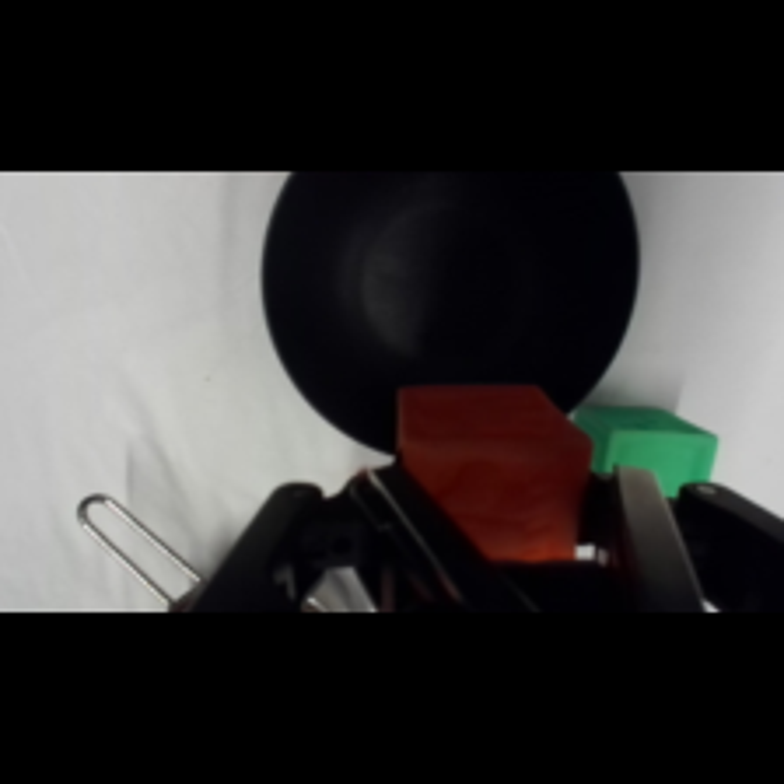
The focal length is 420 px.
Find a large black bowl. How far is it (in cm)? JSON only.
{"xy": [376, 285], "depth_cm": 25.5}
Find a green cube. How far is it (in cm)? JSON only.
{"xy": [680, 453], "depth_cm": 21.0}
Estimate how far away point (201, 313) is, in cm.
26.6
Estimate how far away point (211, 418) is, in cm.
28.0
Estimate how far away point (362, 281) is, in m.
0.254
